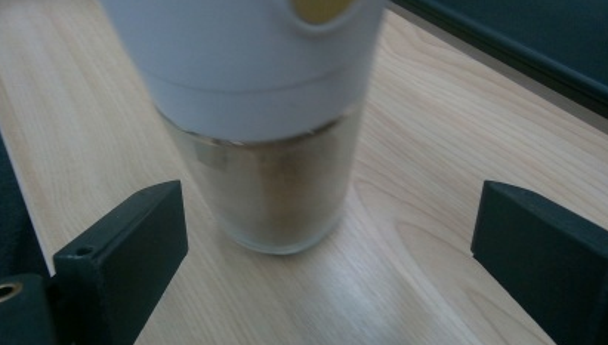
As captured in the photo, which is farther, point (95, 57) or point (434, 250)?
point (95, 57)

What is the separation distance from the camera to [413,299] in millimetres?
129

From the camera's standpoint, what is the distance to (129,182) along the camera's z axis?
6.44 inches

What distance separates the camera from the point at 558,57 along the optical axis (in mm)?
200

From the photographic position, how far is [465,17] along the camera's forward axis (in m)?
0.227

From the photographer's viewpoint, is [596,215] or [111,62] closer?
[596,215]

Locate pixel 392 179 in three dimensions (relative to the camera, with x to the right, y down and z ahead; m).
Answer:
(0.044, 0.004, 0.159)

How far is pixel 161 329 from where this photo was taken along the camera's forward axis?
0.410 feet

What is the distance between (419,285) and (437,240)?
2.2 cm

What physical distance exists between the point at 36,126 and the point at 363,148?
0.191 m

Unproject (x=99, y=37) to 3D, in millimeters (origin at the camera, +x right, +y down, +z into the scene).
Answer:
(-149, -98, 232)

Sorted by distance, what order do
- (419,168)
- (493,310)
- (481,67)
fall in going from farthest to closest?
(481,67) > (419,168) > (493,310)

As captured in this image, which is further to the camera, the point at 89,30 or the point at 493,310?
the point at 89,30

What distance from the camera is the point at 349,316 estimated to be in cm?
12.6

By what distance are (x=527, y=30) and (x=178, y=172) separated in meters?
0.242

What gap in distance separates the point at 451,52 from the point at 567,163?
9.6 cm

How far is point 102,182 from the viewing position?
0.164 meters

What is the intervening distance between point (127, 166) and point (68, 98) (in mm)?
75

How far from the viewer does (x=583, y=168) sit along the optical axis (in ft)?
0.534

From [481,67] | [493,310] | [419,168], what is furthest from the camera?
[481,67]

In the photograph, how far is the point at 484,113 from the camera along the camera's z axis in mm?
183

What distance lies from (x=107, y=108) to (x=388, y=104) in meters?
0.169

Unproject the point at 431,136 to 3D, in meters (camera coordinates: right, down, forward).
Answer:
(0.069, -0.019, 0.174)
